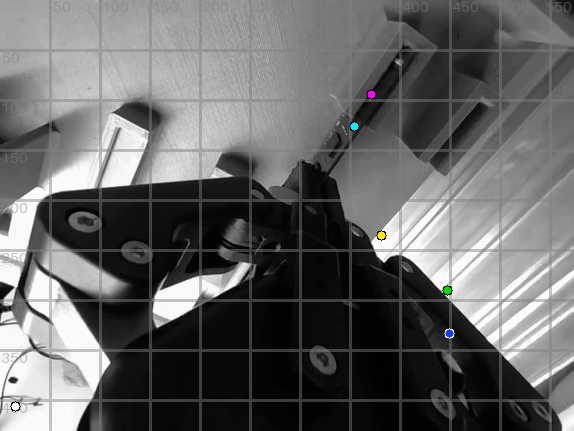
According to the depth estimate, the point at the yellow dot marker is 19 centimetres from the camera.
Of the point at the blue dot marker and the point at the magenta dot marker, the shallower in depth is the point at the blue dot marker.
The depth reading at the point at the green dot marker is 21 centimetres.
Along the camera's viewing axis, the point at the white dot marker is 147 centimetres out.
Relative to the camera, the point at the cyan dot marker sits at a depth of 15 centimetres.
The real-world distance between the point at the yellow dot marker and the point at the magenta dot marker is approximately 9 centimetres.
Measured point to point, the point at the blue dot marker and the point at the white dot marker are 196 centimetres apart.
